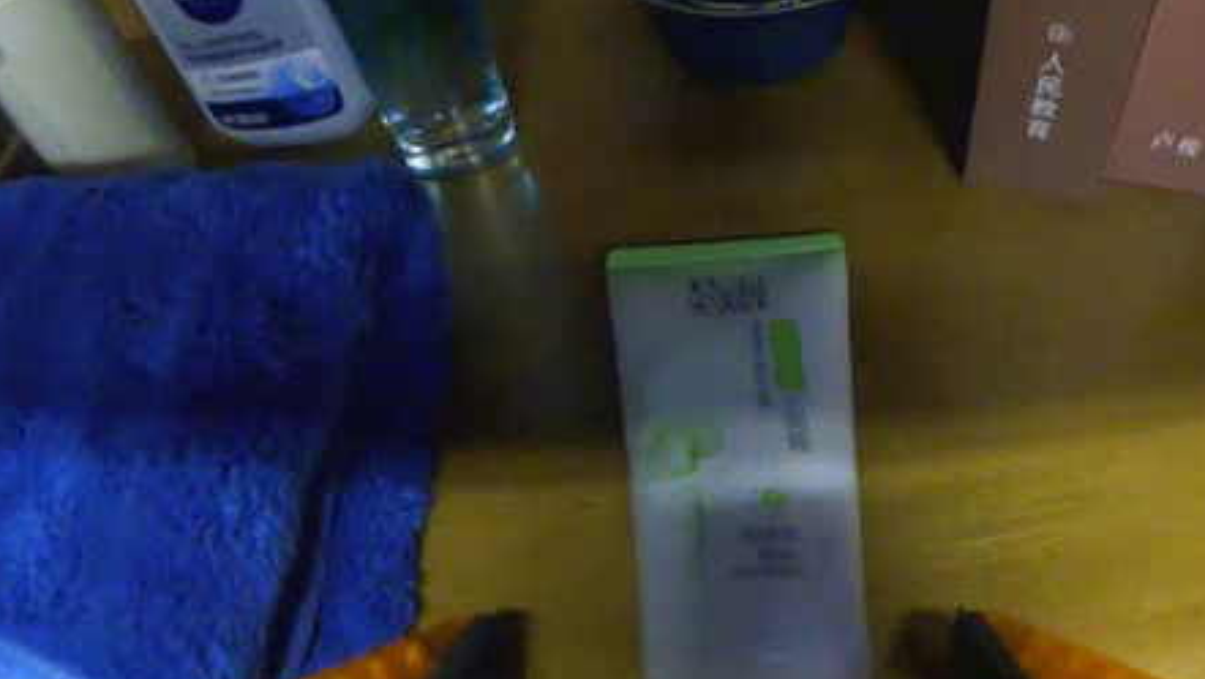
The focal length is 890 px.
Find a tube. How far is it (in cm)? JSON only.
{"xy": [742, 527], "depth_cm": 16.6}
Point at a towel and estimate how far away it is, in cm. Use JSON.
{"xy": [88, 473], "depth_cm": 11.8}
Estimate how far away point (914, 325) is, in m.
0.201
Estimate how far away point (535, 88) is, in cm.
26.0
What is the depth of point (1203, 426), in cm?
17.7
